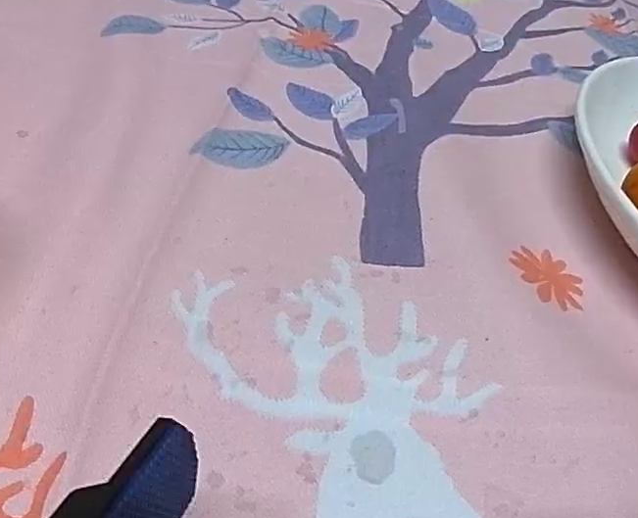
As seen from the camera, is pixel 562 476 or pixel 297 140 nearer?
pixel 562 476

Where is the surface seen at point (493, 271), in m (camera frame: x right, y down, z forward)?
(0.065, 0.005, 0.219)

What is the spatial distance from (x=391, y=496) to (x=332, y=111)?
187 mm

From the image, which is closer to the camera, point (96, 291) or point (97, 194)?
point (96, 291)

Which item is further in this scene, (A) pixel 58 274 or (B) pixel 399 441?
(A) pixel 58 274

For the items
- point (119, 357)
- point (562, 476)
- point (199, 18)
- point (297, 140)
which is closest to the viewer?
point (562, 476)

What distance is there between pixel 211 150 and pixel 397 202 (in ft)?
0.276

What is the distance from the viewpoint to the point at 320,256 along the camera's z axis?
0.221 metres

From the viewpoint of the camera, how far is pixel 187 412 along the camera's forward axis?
174mm

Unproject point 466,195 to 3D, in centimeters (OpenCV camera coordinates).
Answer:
(6.1, -2.7, 24.7)

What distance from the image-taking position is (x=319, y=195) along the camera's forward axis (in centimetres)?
24.3

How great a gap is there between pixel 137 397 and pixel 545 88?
276mm

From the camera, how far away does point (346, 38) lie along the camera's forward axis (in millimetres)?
338

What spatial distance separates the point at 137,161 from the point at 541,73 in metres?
0.239

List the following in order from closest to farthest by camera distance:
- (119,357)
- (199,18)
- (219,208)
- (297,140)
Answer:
(119,357) → (219,208) → (297,140) → (199,18)

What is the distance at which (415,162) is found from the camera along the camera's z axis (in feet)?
0.857

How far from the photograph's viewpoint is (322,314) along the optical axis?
0.203m

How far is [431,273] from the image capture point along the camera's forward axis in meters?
0.217

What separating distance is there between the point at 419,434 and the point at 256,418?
0.161ft

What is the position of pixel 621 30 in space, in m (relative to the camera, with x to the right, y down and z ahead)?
(0.223, -0.176, 0.392)

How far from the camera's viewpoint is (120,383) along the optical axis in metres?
0.179

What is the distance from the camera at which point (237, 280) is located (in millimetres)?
210

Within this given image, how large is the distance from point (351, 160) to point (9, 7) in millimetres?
274
